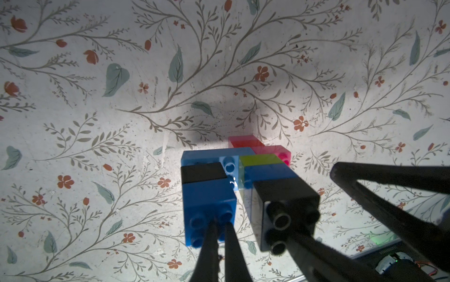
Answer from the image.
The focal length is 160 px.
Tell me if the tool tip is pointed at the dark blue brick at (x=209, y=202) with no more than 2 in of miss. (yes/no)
Yes.
